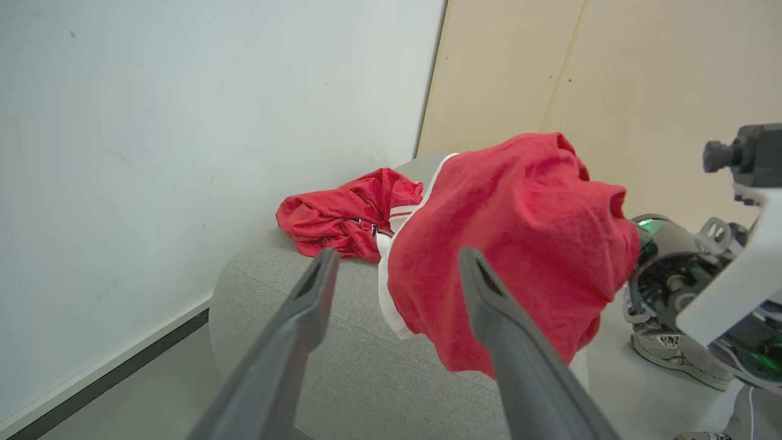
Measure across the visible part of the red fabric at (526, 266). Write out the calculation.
Actual size ≈ 12.2 cm
Edge pixels: (427, 200), (599, 314)
Size in pixels = √((599 − 427)² + (314 − 200)²) = 206 px
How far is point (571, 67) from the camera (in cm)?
121.6
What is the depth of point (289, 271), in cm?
42.7
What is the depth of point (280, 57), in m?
0.67
